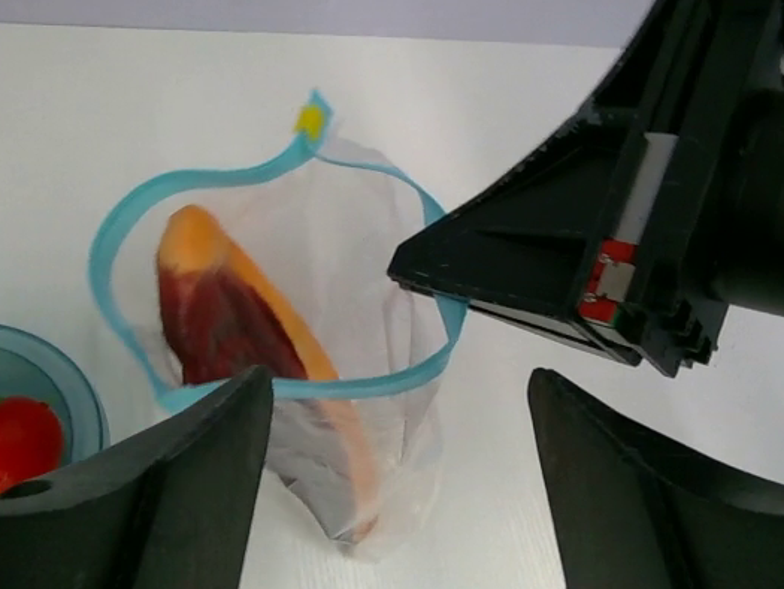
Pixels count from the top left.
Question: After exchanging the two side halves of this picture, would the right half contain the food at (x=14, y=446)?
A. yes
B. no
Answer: A

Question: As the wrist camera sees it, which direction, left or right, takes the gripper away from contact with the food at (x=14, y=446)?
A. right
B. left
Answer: A

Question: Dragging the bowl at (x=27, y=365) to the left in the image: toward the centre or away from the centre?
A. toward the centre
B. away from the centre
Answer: B

